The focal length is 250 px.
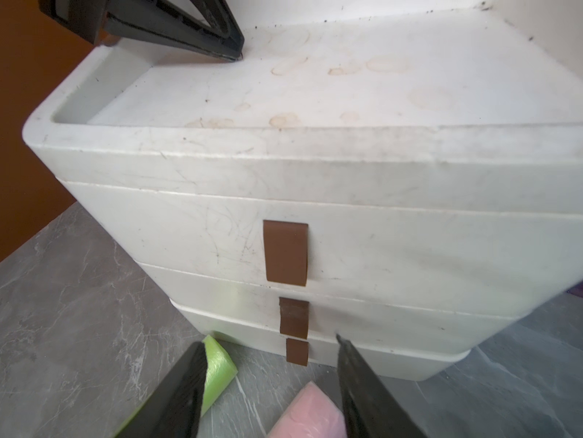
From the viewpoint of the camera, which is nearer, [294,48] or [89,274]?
[294,48]

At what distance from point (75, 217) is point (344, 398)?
21.53 inches

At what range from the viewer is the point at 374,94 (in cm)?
12.1

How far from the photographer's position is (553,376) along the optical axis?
0.258m

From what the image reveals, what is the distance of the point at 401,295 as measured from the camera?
140 millimetres

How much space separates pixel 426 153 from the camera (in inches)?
3.11

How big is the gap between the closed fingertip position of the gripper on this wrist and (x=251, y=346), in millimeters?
200

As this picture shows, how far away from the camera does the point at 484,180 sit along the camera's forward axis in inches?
3.17

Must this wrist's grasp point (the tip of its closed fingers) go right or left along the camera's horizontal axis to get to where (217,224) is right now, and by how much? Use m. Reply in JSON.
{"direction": "left", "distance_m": 0.029}

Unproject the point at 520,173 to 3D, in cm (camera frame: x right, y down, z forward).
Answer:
(6.6, -1.2, 7.8)

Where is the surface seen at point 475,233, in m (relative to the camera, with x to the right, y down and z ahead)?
(0.068, 0.005, 0.098)

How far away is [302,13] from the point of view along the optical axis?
19.3 cm

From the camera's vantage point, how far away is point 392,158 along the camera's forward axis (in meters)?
0.079

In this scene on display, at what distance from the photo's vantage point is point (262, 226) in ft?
0.374

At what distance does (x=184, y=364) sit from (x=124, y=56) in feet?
0.583

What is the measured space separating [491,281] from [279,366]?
0.716ft

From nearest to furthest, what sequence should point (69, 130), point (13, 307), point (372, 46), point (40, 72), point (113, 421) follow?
1. point (69, 130)
2. point (372, 46)
3. point (113, 421)
4. point (13, 307)
5. point (40, 72)

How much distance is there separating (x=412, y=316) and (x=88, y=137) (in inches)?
7.64

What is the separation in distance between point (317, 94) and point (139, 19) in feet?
0.335

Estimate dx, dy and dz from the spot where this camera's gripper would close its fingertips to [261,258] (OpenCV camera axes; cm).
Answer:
(-0.9, -2.9, 3.9)

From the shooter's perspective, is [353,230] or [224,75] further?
[224,75]

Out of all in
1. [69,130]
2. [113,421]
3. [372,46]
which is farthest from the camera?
[113,421]

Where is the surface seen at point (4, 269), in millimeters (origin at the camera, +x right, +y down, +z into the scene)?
(-475, 78, 363)

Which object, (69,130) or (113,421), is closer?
(69,130)

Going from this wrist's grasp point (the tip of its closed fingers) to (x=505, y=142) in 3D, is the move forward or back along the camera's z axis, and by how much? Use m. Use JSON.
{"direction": "back", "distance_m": 0.018}

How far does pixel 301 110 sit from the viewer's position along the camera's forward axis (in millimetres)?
118

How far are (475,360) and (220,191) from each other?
307 mm
